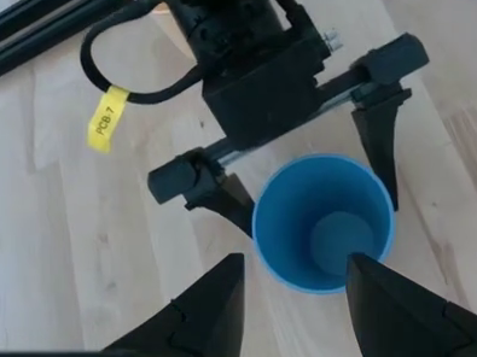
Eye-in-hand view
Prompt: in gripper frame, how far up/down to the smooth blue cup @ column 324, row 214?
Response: 0.059 m down.

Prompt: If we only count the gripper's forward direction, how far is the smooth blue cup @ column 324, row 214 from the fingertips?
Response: 0.195 m.

